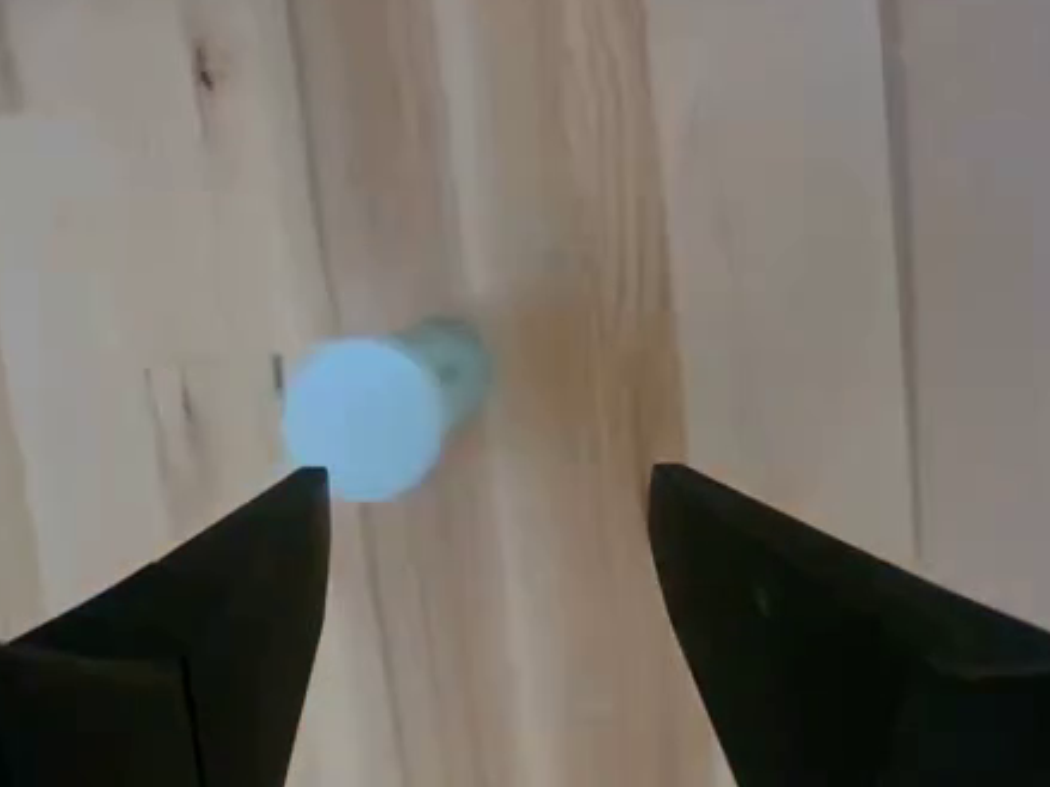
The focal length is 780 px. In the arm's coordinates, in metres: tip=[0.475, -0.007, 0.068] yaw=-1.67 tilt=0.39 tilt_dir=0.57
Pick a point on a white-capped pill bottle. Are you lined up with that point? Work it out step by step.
White-capped pill bottle: at (364, 419)
Where the gripper would land: (546, 437)
Error right in the image ≈ -0.020 m
Error up in the image ≈ 0.011 m
Image right, in the arm's axes = (cos(yaw), sin(yaw)) = (cos(-1.67), sin(-1.67)) = (-0.099, -0.995)
Image up, in the arm's axes = (-sin(yaw), cos(yaw)) = (0.995, -0.099)
Move = error right × image right + error up × image up = -0.020 × (-0.099, -0.995) + 0.011 × (0.995, -0.099) = (0.013, 0.019) m
Goal = tip + move = (0.475, -0.007) + (0.013, 0.019) = (0.488, 0.012) m
Distance to move = √(0.013² + 0.019²) = 0.023 m
Lined up (within 0.02 m)? 0.023 ≥ 0.02, so no
